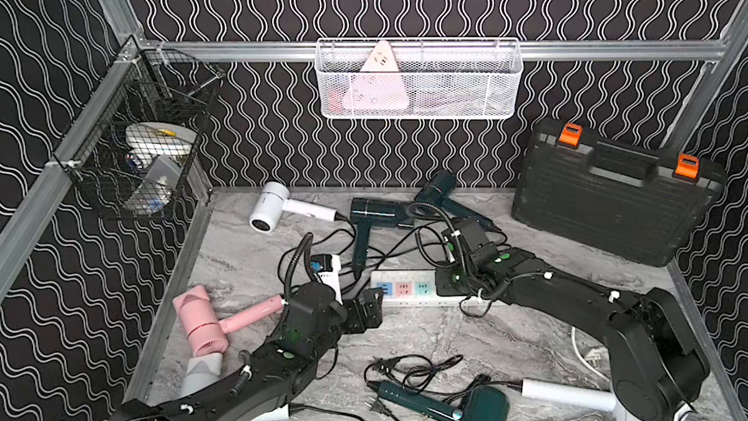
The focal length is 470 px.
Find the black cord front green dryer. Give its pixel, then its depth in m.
(423, 371), 0.878 m
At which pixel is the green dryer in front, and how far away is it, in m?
(480, 420), 0.815 m
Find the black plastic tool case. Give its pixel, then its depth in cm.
(640, 206), 95.2 cm
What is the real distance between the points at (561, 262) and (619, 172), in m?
0.252
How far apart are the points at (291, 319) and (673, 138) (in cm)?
99.2
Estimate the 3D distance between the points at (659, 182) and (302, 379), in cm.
74.7
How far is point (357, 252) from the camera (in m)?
1.063
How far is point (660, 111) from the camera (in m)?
1.085
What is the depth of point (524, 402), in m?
0.879
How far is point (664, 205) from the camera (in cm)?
94.1
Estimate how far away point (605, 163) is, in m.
0.951
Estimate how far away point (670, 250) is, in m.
1.002
